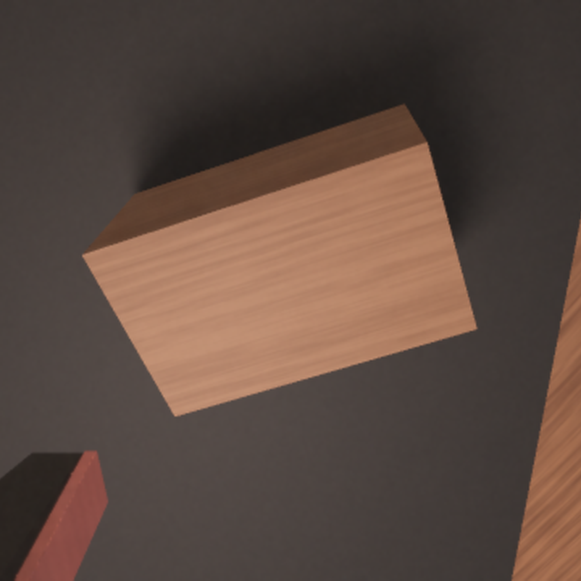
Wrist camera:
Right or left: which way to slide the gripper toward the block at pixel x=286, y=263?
Left
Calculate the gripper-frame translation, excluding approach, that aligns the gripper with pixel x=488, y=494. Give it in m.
0.054 metres right / 0.139 metres down
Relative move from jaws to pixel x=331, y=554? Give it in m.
0.015 metres left / 0.174 metres down / 0.136 metres forward
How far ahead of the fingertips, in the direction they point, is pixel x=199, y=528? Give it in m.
0.135 metres
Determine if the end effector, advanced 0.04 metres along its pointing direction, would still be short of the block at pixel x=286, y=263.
Yes
